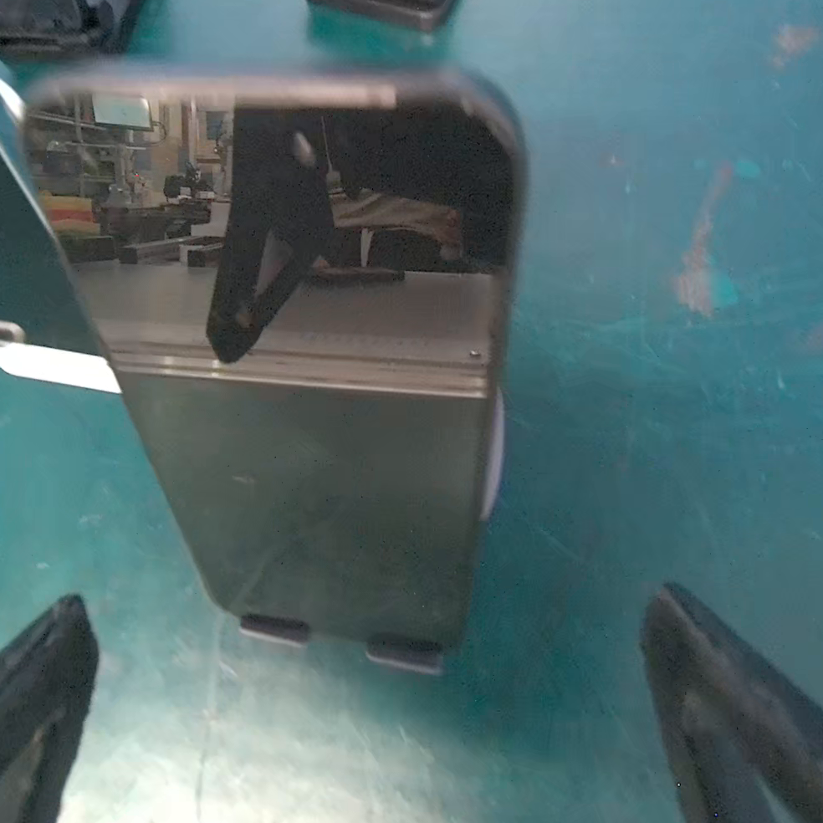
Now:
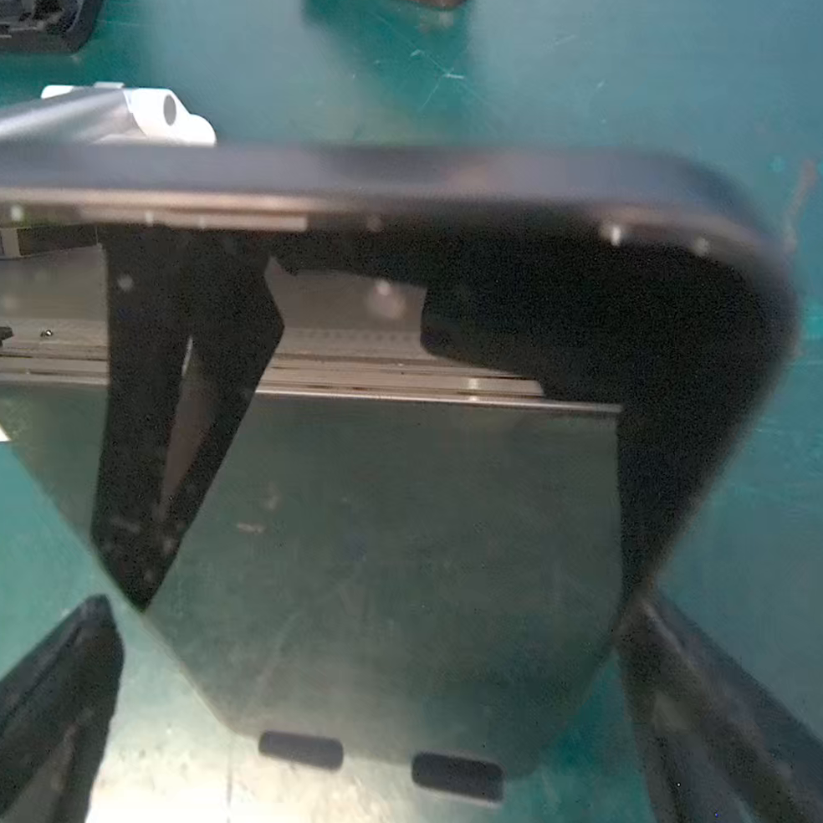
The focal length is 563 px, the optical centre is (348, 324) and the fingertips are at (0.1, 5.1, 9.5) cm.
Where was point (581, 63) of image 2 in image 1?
[538, 77]
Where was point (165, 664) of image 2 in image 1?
[172, 565]
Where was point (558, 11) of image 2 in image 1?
[521, 34]
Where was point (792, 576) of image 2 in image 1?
[694, 496]
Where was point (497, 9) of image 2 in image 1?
[470, 33]
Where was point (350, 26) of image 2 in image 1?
[346, 45]
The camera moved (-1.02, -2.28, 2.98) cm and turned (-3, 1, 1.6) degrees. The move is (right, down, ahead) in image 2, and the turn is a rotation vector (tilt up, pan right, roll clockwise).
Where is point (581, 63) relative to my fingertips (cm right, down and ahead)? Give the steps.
In image 1: (538, 77)
Lens distortion: small
With the camera's turn undone = (538, 77) rotated by (3, -1, -1.6) degrees = (524, 37)
Shift in x = 524 - 581 = -57 px
Pixels from centre = 524 - 348 = 176 px
Depth = (focal length · move right - pixels from centre · move ahead) / shift = (563 · (-1.02) - 176 · 2.98) / (-57) = (-574.26 - 524.48) / (-57) = -1098.74 / (-57) = 19.3 cm
Right of the camera ≈ 8.0 cm
Down from the camera ≈ -8.3 cm
Offset = (right, down, depth) - fingertips = (8.0, -8.3, 19.3) - (0.1, 5.1, 9.5) = (7.9, -13.4, 9.8) cm
Would the fingertips close on that exact spot? no
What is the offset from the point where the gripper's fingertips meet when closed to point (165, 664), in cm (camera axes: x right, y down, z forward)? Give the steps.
In image 1: (172, 565)
Lens distortion: small
With the camera's turn undone = (172, 565) rotated by (3, -1, -1.6) degrees = (171, 537)
Shift in y = 537 - 664 = -127 px
Pixels from centre = 537 - 324 = 213 px
Depth = (focal length · move down - pixels from centre · move ahead) / shift = (563 · (-2.28) - 213 · 2.98) / (-127) = (-1283.64 - 634.74) / (-127) = -1918.38 / (-127) = 15.1 cm
Right of the camera ≈ -4.9 cm
Down from the camera ≈ 8.5 cm
Offset = (right, down, depth) - fingertips = (-4.9, 8.5, 15.1) - (0.1, 5.1, 9.5) = (-5.0, 3.4, 5.6) cm
Would the fingertips close on that exact spot? no
